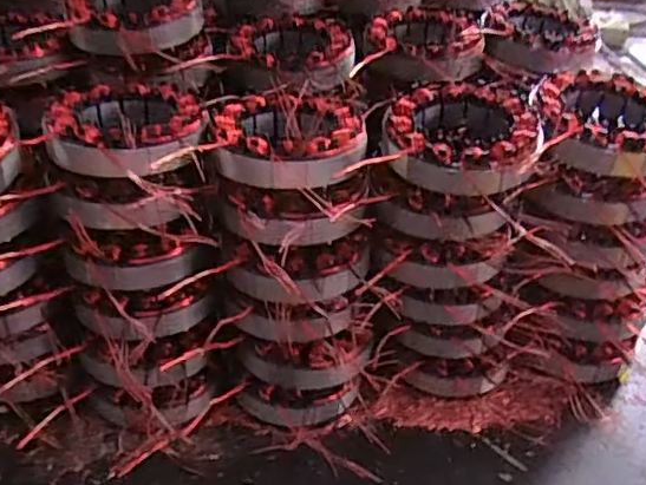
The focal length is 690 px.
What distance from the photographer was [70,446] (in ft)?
1.379

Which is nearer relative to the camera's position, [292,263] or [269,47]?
[292,263]

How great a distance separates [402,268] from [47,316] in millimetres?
216

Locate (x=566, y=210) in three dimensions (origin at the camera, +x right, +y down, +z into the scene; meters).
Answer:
(0.149, -0.020, 0.423)

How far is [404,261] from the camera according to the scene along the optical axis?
401mm

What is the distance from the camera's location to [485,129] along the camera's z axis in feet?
1.354

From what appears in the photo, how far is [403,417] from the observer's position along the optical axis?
1.480ft

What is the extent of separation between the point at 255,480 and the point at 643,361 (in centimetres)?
29.1

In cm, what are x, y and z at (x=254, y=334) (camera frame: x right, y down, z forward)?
(-4.0, 5.4, 40.6)

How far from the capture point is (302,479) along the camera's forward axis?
0.408 m

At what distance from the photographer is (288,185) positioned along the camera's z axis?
35.6cm

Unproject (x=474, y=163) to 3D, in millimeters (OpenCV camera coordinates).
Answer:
(78, -41, 356)

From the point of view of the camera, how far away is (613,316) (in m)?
0.449

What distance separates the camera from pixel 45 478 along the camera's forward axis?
39.8cm

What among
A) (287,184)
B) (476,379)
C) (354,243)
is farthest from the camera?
(476,379)

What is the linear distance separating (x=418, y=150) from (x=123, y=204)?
159 millimetres

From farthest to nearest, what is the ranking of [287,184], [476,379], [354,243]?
[476,379] > [354,243] > [287,184]

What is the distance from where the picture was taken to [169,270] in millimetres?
392

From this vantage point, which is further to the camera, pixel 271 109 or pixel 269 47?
pixel 269 47

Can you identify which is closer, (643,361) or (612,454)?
(612,454)

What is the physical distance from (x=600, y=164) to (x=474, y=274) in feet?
0.305

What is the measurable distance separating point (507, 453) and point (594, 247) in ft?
0.458

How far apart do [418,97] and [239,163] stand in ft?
0.389
